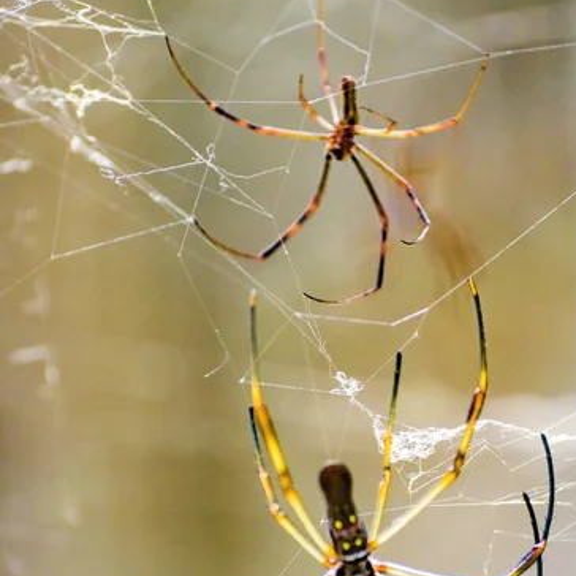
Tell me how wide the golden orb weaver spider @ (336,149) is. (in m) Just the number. 0.055
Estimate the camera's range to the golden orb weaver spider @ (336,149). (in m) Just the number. 0.170
